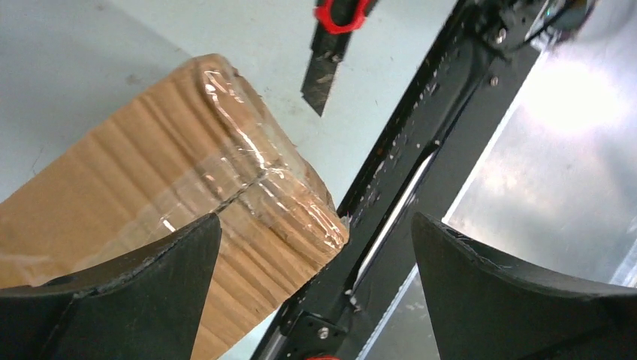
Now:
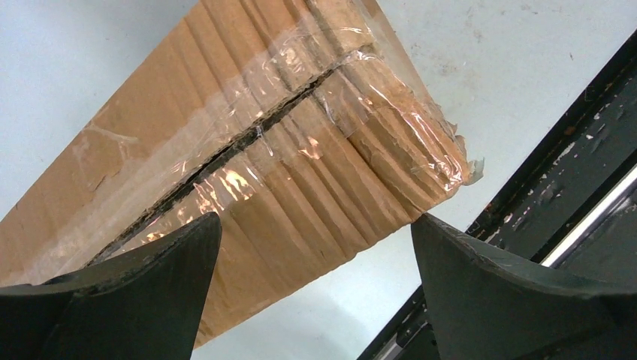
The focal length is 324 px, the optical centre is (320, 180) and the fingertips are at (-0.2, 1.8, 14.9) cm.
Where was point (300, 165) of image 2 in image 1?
[233, 252]
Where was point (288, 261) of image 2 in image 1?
[229, 324]
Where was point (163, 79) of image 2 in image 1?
[74, 194]
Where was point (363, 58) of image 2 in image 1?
[276, 172]
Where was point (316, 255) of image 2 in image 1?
[252, 313]
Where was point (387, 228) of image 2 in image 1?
[301, 281]
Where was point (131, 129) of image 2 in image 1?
[36, 247]
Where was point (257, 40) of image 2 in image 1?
[183, 159]
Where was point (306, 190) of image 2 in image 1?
[239, 268]
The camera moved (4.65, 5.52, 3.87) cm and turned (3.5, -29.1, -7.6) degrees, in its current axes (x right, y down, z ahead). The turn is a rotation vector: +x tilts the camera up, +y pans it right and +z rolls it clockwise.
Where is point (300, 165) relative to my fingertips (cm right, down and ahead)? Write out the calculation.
Match in image 1: (233, 252)
Lens distortion: small
Without the rotation = (233, 252) rotated by (-3.5, 29.1, 7.6) degrees = (390, 271)
Shift in y = 271 - 165 = 106 px
Pixels from centre = 271 - 180 = 91 px
Depth = (focal length * move down - pixels from centre * move ahead) / shift = (324 * 5.52 - 91 * 3.87) / 106 = (1788.48 - 352.17) / 106 = 1436.31 / 106 = 13.6 cm
Right of the camera = (x - centre x) * depth / focal length = (300 - 320) * 13.6 / 324 = -0.8 cm
Down from the camera = (y - centre y) * depth / focal length = (165 - 180) * 13.6 / 324 = -0.6 cm
From the fingertips = (right, down, depth) - fingertips = (-0.8, -0.6, 13.6) - (-0.2, 1.8, 14.9) = (-0.6, -2.4, -1.3) cm
Would closing now pinch that exact spot? no
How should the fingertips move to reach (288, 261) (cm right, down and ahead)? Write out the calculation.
Match in image 1: (229, 324)
Lens distortion: small
Without the rotation = (229, 324) rotated by (-3.5, 29.1, 7.6) degrees = (377, 342)
Shift in x = 377 - 288 = 89 px
Pixels from centre = 377 - 320 = 57 px
Depth = (focal length * move right - pixels from centre * move ahead) / shift = (324 * 4.65 - 57 * 3.87) / 89 = (1506.6 - 220.59) / 89 = 1286.01 / 89 = 14.4 cm
Right of the camera = (x - centre x) * depth / focal length = (288 - 320) * 14.4 / 324 = -1.4 cm
Down from the camera = (y - centre y) * depth / focal length = (261 - 180) * 14.4 / 324 = 3.6 cm
From the fingertips = (right, down, depth) - fingertips = (-1.4, 3.6, 14.4) - (-0.2, 1.8, 14.9) = (-1.2, 1.8, -0.5) cm
Would closing now pinch that exact spot? yes
